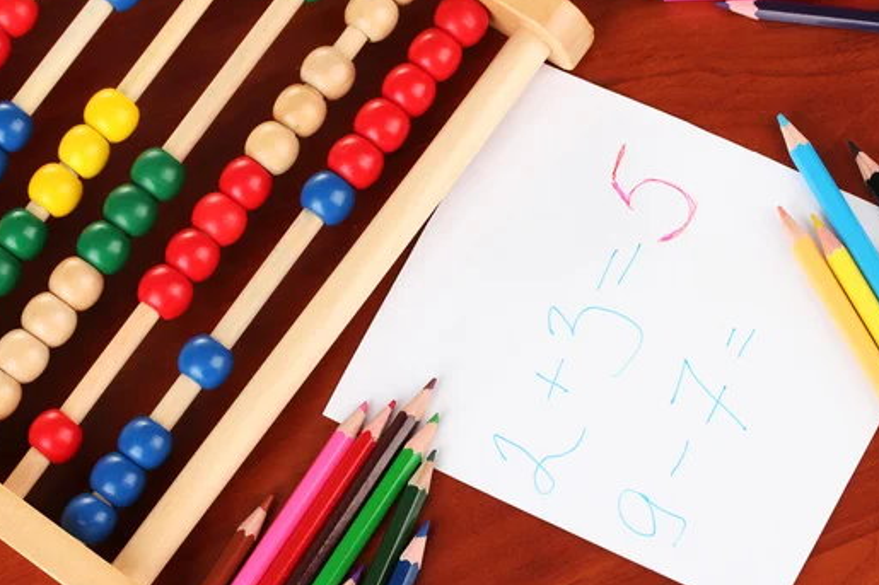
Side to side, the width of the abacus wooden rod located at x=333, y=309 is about 0.4 in.
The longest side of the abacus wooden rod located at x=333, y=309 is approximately 6.9 in.
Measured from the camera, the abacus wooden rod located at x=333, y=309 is 19.5 in away.
